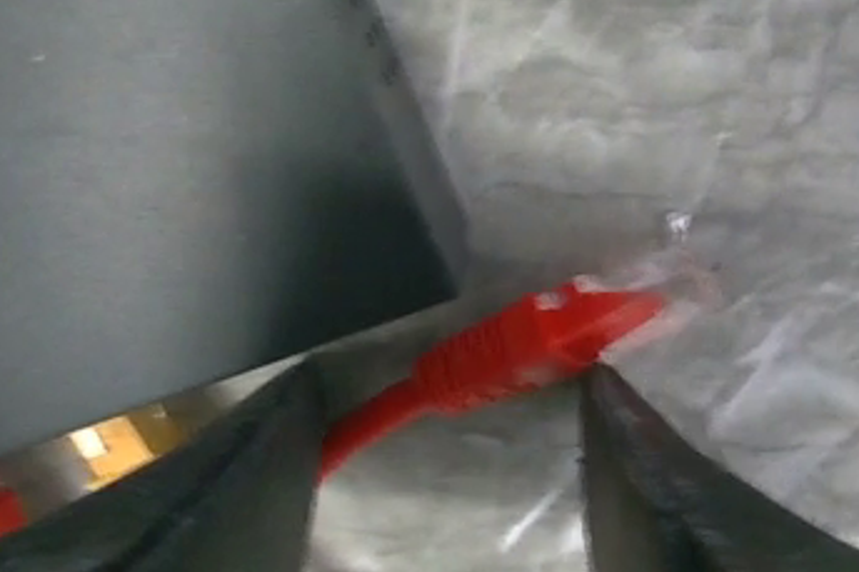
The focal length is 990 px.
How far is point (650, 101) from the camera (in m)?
0.13
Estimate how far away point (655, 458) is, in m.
0.10
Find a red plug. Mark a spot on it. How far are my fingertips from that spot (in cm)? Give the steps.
Where the fingertips would meet: pixel (445, 390), depth ≈ 14.9 cm
Red plug: pixel (548, 335), depth ≈ 13.2 cm
Forward = object depth − fingertip depth = 13.2 − 14.9 = -1.7 cm
Right of the fingertips ≈ 1.4 cm
Down from the fingertips ≈ -0.9 cm
Total distance = √(forward² + right² + down²) = √((-1.7)² + 1.4² + (-0.9)²) = 2.4 cm
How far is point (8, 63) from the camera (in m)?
0.10
